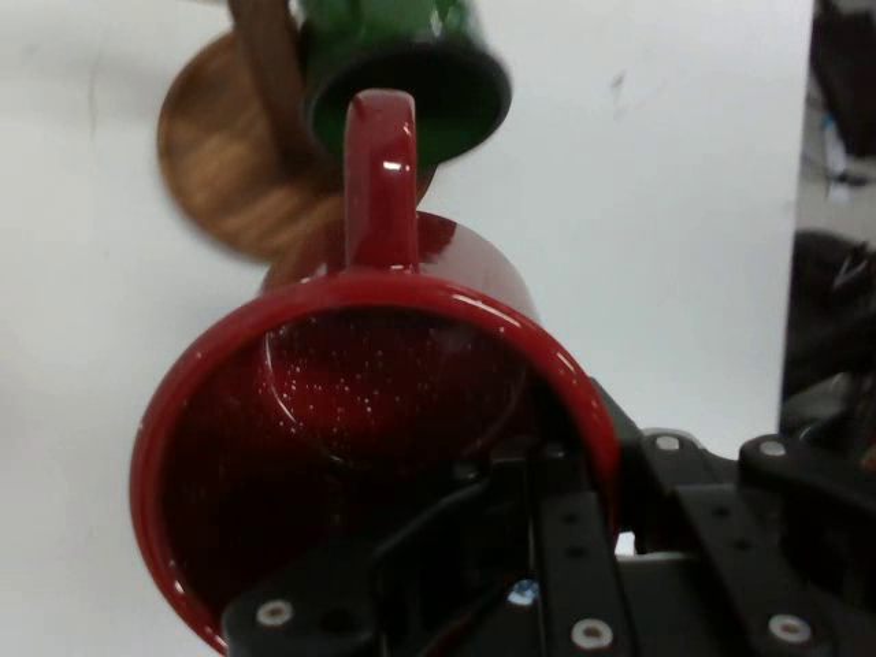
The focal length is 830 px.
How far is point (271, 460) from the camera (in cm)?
20.8
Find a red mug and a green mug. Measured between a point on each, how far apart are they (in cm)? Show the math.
Red mug: at (370, 412), depth ≈ 22.4 cm
Green mug: at (398, 69), depth ≈ 35.2 cm
Offset in the image plane ≈ 13.3 cm
Depth offset = 35.2 − 22.4 = 12.8 cm
Distance = √(offset in the image plane² + depth offset²) = √(13.3² + 12.8²) = 18.5 cm
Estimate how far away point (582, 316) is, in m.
0.445
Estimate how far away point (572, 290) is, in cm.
44.7
